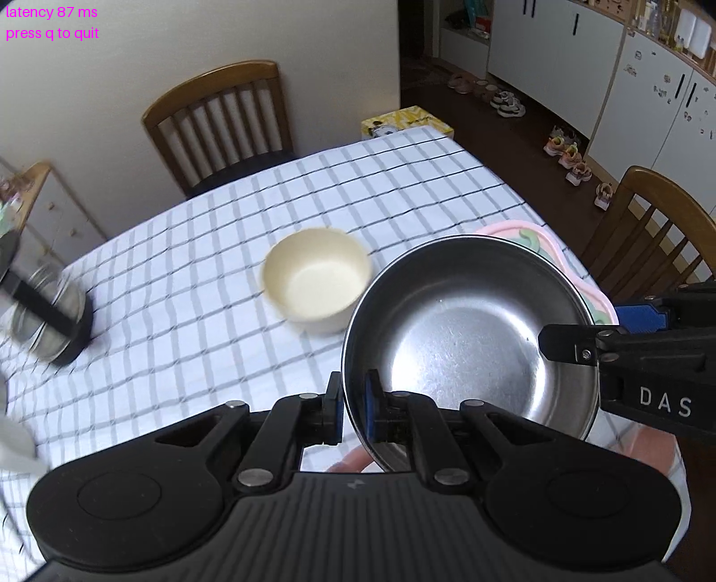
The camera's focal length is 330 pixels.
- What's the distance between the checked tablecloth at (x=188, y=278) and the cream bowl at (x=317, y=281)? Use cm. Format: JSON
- {"estimate_cm": 18.3}
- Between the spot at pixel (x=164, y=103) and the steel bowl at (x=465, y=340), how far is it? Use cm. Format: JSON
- {"estimate_cm": 106.7}
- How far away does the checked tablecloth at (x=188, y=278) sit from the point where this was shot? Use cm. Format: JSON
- {"estimate_cm": 41.4}
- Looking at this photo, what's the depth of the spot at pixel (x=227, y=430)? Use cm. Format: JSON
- {"estimate_cm": 7.8}
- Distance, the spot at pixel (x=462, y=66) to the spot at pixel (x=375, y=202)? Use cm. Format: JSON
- {"estimate_cm": 263.4}
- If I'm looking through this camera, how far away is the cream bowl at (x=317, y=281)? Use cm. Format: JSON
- {"estimate_cm": 39.4}
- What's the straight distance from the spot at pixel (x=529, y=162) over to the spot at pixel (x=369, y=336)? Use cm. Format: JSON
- {"estimate_cm": 195.5}
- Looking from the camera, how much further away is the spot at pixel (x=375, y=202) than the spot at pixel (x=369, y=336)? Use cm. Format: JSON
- {"estimate_cm": 29.0}
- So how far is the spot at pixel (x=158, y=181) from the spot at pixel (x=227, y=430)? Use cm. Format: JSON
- {"estimate_cm": 125.0}
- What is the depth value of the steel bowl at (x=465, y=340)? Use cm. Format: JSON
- {"estimate_cm": 17.4}
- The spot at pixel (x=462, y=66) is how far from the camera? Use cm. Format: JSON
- {"estimate_cm": 218.3}
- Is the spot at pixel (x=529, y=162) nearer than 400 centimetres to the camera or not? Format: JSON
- {"estimate": true}
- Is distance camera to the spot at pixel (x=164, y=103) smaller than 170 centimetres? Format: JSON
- {"estimate": true}
